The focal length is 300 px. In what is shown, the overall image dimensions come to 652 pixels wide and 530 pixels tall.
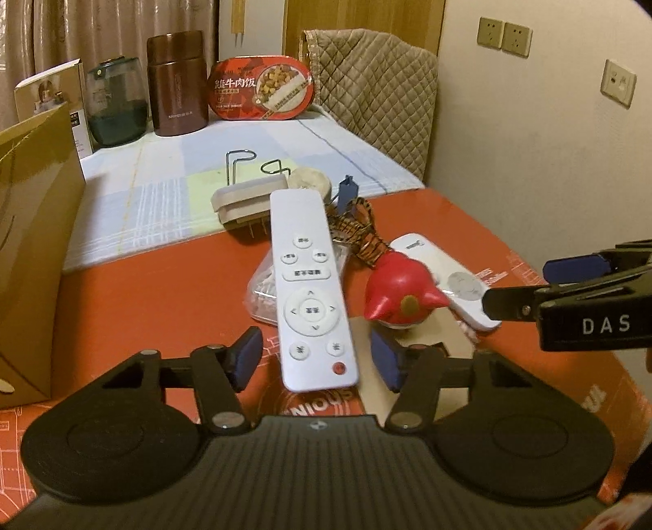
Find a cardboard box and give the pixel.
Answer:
[32, 244]

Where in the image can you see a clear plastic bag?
(261, 294)

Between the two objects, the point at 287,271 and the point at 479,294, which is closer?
the point at 287,271

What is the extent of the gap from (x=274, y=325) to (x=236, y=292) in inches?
1.74

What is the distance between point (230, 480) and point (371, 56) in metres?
0.791

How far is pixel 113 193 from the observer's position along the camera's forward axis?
12.83 inches

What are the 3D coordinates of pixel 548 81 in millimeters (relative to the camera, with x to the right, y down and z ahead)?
(561, -432, 482)

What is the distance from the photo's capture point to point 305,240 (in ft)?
0.649

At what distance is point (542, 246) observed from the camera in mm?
655

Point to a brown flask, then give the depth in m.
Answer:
(177, 85), 0.424 m

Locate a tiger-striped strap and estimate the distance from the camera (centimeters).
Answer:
[359,232], 23.3 centimeters

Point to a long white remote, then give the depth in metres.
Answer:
(311, 285), 0.179 metres

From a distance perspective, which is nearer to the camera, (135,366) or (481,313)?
(135,366)

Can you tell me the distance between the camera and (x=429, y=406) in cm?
6.5

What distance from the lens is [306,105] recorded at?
52.7 centimetres

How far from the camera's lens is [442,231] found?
0.306 m

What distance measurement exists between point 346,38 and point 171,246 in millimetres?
616

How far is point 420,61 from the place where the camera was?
2.190ft

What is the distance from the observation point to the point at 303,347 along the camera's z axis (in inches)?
6.07

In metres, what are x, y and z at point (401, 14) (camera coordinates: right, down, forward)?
(0.226, -0.666, 0.609)

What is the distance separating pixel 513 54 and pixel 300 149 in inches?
25.83

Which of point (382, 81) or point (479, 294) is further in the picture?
point (382, 81)

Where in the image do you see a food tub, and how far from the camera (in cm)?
[261, 87], 50.7 cm
